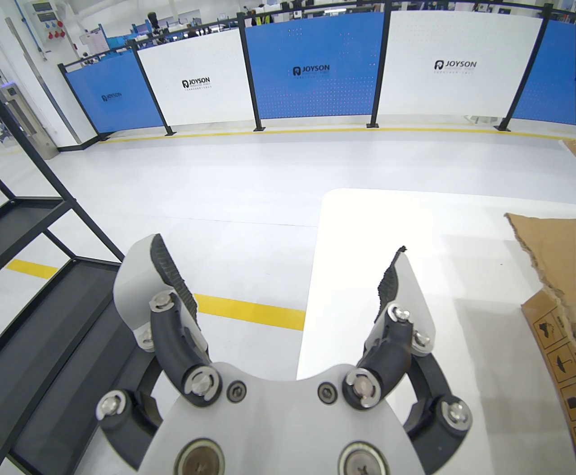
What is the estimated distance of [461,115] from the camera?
2.233 m

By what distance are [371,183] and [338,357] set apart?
1663 mm

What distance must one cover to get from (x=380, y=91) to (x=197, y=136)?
2.269 m

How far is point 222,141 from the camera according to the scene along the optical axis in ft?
8.625

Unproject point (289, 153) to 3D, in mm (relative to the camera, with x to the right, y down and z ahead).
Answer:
(94, -885, 2177)

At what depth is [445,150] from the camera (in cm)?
190.2

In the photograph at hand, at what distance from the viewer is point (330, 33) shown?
1.997m

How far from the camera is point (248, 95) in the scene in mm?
2552

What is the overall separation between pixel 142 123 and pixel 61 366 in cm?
349.2

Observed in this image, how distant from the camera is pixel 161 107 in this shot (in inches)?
113.32

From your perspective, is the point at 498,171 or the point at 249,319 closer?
the point at 249,319

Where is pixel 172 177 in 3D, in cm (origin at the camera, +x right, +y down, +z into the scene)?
(-106.1, -62.5, 210.7)

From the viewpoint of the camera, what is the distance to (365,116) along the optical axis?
2436 mm

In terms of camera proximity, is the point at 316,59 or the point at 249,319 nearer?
the point at 249,319

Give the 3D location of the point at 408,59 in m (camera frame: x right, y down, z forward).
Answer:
(1.267, -1.790, 1.988)

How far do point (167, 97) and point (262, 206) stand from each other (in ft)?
7.953

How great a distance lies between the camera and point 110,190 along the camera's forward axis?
2095mm

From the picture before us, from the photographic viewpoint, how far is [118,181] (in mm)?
2208

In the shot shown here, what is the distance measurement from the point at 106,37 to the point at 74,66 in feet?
6.333

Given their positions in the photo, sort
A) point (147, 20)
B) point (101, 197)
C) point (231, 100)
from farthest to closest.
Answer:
point (147, 20), point (231, 100), point (101, 197)

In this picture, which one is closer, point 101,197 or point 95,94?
point 101,197

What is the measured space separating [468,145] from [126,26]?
6.271 meters

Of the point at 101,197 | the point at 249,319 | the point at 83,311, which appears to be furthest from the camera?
the point at 101,197
